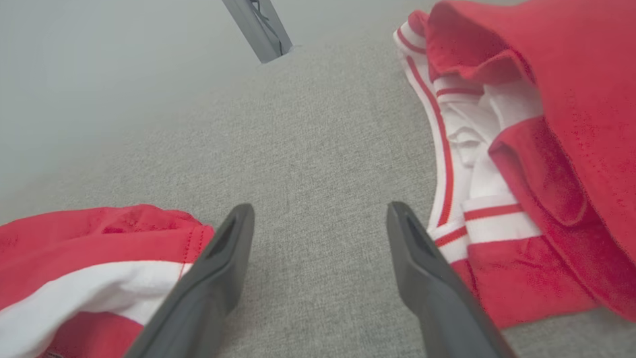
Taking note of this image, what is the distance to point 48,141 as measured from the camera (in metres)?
0.732

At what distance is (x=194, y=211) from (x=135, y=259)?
92 millimetres

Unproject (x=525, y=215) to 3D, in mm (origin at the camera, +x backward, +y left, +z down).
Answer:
(-124, -78, 14)

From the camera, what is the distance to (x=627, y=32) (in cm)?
12.9

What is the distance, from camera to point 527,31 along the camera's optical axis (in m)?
0.129

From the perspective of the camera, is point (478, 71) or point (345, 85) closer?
point (478, 71)

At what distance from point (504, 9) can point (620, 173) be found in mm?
90

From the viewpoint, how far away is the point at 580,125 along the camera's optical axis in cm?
11.1

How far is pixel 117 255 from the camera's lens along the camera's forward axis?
0.465 feet

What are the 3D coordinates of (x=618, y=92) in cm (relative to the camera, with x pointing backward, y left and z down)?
(-11.5, -10.7, -3.1)

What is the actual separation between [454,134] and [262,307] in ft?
0.421

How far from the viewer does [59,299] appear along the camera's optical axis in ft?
0.449

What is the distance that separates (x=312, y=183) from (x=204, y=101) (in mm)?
218

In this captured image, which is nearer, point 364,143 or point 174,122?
point 364,143

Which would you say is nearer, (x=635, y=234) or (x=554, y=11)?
(x=635, y=234)

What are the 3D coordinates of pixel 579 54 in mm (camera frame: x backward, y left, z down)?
(-122, -98, -46)

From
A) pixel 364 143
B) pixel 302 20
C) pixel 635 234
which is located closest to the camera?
pixel 635 234

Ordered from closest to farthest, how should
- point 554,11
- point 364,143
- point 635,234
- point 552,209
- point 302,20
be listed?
point 635,234 → point 552,209 → point 554,11 → point 364,143 → point 302,20

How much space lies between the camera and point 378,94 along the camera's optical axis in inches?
9.12

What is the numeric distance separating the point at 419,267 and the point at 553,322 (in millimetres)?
73

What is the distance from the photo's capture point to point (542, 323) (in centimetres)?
11.5

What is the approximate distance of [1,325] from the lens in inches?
5.69
